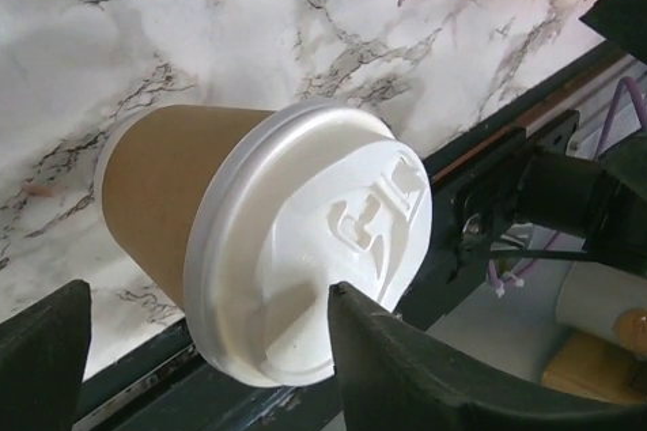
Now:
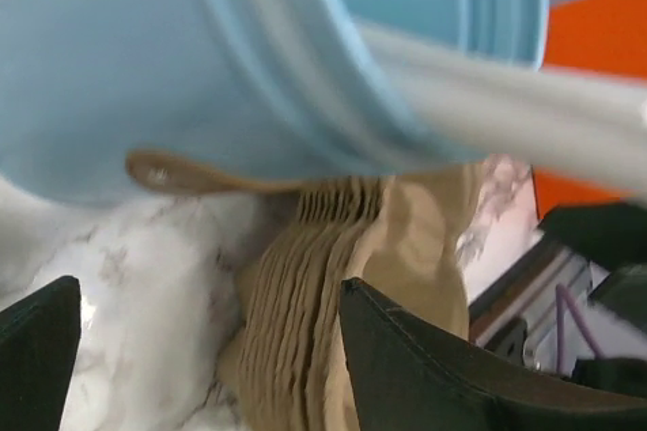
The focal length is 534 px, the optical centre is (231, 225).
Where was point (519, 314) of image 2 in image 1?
[573, 108]
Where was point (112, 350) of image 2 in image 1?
[203, 72]
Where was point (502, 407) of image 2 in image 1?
on the gripper
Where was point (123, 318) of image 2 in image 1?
[216, 43]
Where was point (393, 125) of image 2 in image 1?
moved
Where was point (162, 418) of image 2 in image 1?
hidden
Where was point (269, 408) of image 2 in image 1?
hidden
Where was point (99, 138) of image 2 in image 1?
out of view
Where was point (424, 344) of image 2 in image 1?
on the gripper
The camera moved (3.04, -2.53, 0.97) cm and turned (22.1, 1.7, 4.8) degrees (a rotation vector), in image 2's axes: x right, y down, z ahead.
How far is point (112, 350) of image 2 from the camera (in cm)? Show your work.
Match in image 1: (203, 72)
Lens distortion: small
Without the rotation = (203, 72) rotated by (-22.1, -1.7, -4.8) degrees = (184, 285)
Parallax in x = 184 - 112 = 72 px
Pixels from centre = 184 - 231 = -47 px
Depth = (focal length * move right - pixels from centre * move ahead) / parallax = (534 * 3.04 - (-47) * 0.97) / 72 = (1623.36 - (-45.59)) / 72 = 1668.95 / 72 = 23.2 cm
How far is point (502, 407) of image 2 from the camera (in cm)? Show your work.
Match in image 1: it moves with the camera, so can't triangulate
Estimated depth ~ 6.3 cm
